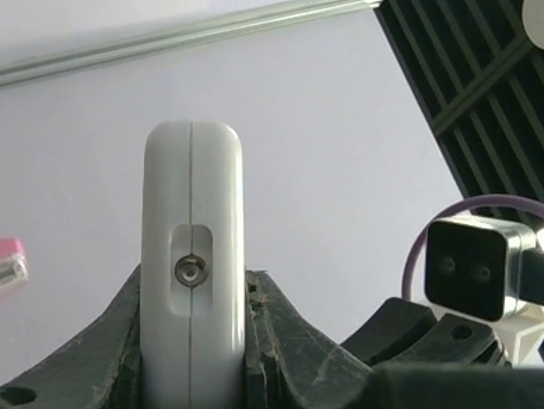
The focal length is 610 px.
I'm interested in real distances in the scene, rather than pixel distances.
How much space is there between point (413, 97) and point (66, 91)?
2.077ft

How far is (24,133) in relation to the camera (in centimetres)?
95.7

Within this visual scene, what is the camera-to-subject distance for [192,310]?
0.305ft

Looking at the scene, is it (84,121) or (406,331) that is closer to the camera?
(406,331)

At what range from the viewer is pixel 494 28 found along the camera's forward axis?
8.277ft

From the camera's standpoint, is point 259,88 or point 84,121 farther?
point 259,88

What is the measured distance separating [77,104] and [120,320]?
0.962 m

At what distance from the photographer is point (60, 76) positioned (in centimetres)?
100.8

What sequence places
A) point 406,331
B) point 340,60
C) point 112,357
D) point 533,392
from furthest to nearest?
point 340,60 > point 406,331 > point 112,357 > point 533,392

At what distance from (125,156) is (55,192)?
0.129 metres

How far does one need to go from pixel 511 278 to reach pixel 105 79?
0.890m

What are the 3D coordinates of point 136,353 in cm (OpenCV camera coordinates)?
(-2.3, 2.5, 9.8)

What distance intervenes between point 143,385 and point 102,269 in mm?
858

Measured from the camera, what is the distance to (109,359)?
8.8 centimetres

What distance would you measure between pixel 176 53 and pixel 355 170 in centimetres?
38.1

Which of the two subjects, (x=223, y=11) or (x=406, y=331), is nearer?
(x=406, y=331)

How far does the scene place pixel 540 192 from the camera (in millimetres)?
2500

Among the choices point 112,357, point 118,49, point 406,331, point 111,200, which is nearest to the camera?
point 112,357

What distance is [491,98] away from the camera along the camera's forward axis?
260.1 centimetres

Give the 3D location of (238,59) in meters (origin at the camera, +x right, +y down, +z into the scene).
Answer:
(-0.064, -0.265, 1.104)

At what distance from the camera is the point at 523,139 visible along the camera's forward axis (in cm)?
251.8

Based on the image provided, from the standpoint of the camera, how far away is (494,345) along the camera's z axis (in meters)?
0.242

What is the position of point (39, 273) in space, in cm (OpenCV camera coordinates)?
(-35.3, 10.5, 88.5)
